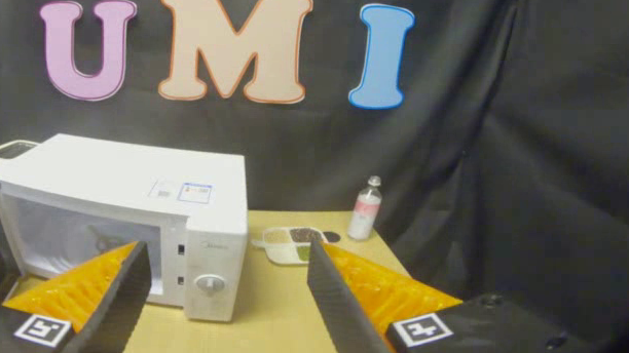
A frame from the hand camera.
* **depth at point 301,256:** 0.728m
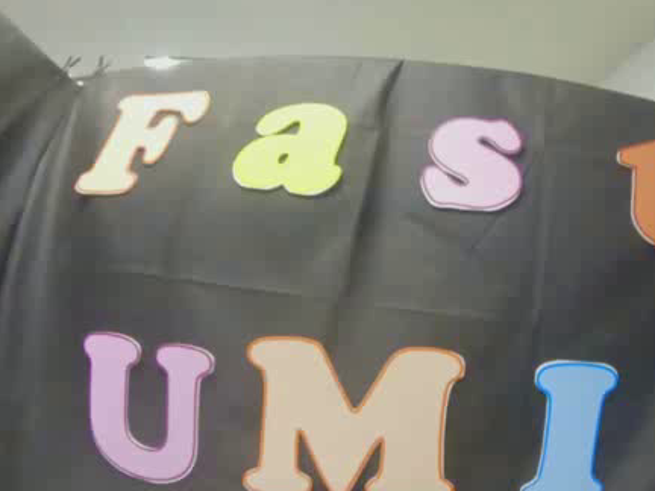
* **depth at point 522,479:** 0.696m
